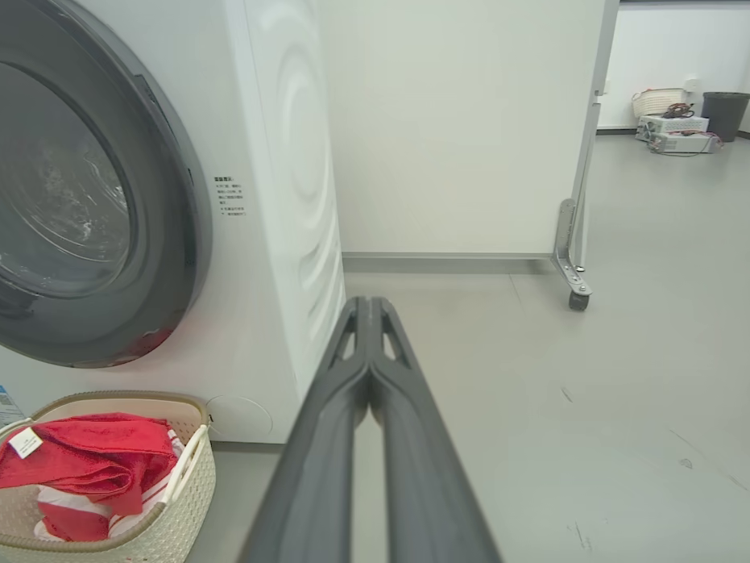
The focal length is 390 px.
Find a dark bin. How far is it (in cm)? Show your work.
Location: (725, 114)
Opposite edges: (703, 104), (741, 119)
Size in the image = √((741 - 703)² + (119 - 104)²) = 41 px
True size ≈ 24.0 cm
Distance = focal length × true size / size in the image = 390 × 24.0 / 41 = 228.3 cm
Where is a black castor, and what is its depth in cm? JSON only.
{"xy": [577, 299], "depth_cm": 93.2}
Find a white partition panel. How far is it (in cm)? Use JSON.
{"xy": [467, 120], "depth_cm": 92.3}
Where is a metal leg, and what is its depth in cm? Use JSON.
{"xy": [566, 239], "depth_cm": 101.6}
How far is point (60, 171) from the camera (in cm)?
49.7
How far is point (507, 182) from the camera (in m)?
0.98
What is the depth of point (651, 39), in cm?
244.7
